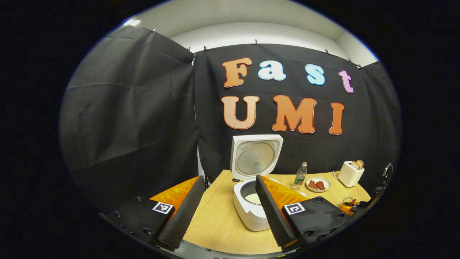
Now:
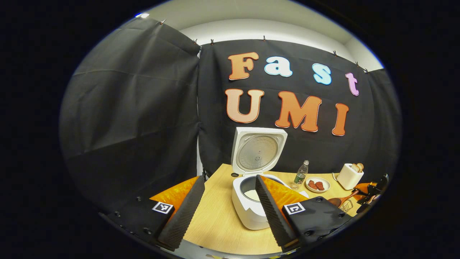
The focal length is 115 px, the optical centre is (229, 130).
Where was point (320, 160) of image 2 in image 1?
[319, 160]
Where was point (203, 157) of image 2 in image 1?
[204, 164]
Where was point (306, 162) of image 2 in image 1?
[304, 163]
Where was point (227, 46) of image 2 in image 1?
[220, 53]
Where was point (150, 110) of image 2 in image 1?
[149, 122]
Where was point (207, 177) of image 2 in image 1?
[210, 183]
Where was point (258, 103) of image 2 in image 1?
[254, 109]
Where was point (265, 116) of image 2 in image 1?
[261, 120]
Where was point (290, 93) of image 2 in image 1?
[285, 96]
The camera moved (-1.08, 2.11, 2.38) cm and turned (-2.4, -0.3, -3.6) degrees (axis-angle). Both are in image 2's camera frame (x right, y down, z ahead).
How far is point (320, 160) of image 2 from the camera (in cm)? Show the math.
In image 1: (319, 160)
Lens distortion: too large to triangulate
Depth ≈ 73.5 cm
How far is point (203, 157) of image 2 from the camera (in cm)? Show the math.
In image 1: (204, 164)
Lens distortion: too large to triangulate
Depth ≈ 112.6 cm
